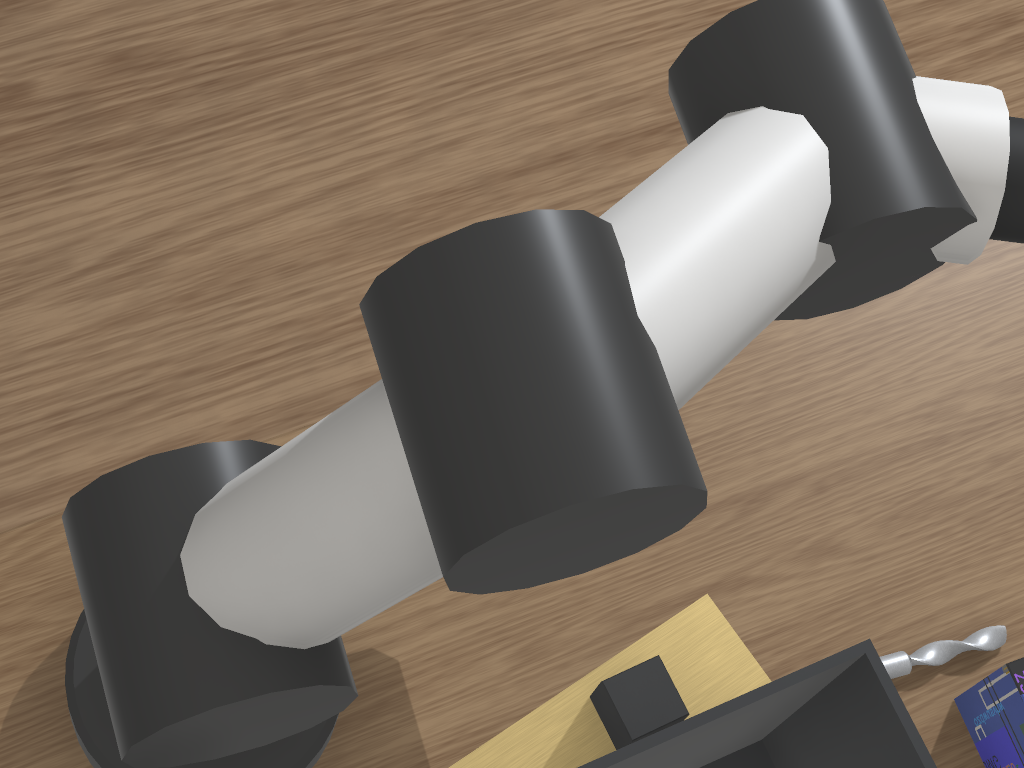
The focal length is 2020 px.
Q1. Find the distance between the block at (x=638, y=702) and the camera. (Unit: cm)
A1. I'd say 96.5 centimetres.

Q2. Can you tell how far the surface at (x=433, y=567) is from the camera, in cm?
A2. 75.0 centimetres, roughly.

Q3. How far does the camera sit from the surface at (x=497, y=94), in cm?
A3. Looks like 207.6 centimetres.

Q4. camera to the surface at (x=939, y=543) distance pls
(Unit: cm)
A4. Its depth is about 105.6 centimetres.

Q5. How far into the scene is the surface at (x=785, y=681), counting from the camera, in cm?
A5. Maybe 83.4 centimetres.

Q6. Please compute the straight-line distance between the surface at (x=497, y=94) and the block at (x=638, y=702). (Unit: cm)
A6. About 120.1 centimetres, straight-line.

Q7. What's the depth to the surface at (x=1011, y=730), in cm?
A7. 97.3 centimetres.

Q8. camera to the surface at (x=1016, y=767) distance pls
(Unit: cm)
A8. That's 97.9 centimetres.

